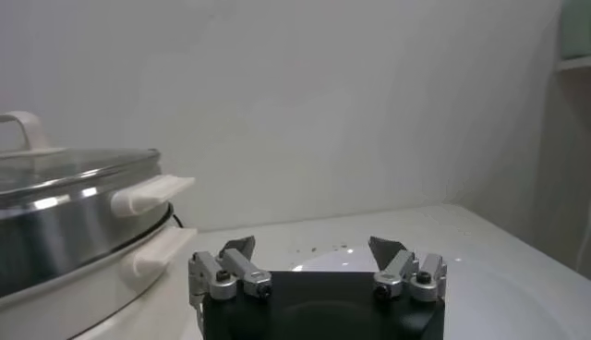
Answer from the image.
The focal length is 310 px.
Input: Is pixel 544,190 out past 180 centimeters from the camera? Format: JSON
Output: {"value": false}
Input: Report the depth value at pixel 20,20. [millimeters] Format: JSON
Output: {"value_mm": 614}
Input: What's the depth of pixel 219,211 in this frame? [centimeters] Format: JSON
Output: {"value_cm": 68.9}
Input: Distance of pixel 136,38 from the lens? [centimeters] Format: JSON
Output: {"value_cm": 61.4}
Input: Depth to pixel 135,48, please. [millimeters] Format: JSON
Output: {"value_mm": 618}
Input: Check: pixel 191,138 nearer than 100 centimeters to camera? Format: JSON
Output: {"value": true}
